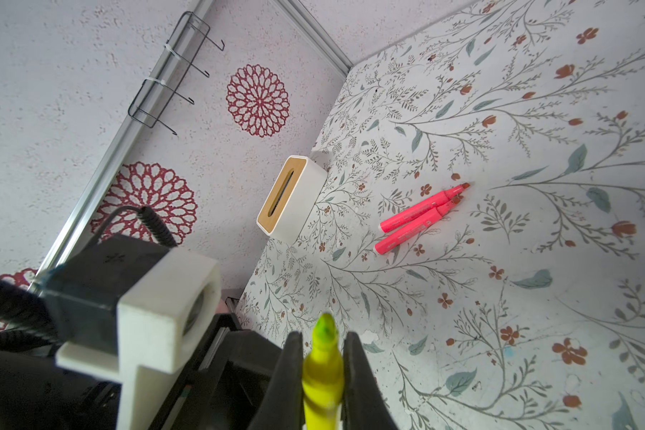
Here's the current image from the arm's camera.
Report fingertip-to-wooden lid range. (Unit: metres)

0.420 metres

